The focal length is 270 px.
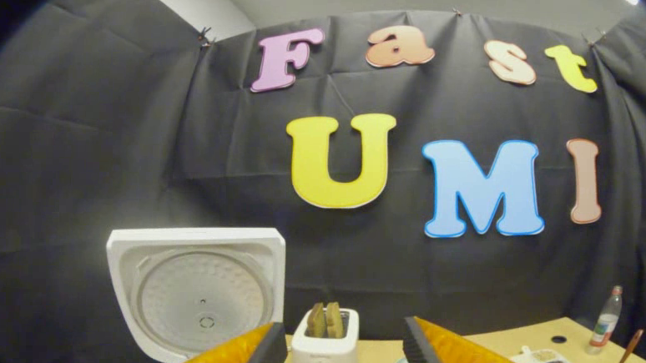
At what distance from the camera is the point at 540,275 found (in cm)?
56.7

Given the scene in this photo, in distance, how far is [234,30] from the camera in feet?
6.344

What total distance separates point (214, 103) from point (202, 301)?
3.124 feet

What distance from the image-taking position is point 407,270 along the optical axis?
2.326 ft

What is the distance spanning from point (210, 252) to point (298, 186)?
1.747 ft

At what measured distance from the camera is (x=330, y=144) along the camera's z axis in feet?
2.805

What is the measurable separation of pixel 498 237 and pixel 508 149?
0.309 metres

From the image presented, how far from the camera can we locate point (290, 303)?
2.550 ft

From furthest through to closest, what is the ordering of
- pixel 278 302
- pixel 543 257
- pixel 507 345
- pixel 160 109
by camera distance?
pixel 160 109 > pixel 543 257 > pixel 507 345 > pixel 278 302

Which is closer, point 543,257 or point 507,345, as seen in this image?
point 507,345

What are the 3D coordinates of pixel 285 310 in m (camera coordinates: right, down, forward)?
(-0.130, 0.478, 0.776)

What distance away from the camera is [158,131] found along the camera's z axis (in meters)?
0.900

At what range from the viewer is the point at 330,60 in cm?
94.0

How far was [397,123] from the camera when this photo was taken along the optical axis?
31.91 inches

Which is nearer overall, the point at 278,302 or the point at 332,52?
the point at 278,302

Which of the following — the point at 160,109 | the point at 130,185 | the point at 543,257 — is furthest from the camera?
the point at 160,109

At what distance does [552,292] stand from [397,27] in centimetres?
125.3

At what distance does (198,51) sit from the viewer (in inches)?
42.92

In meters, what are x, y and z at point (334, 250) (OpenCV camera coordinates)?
(0.033, 0.236, 0.777)

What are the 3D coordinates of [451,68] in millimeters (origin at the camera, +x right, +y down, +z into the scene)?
(442, -470, 792)

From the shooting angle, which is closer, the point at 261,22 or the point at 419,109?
the point at 419,109

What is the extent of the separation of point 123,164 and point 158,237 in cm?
68.8

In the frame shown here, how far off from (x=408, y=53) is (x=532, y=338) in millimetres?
1180
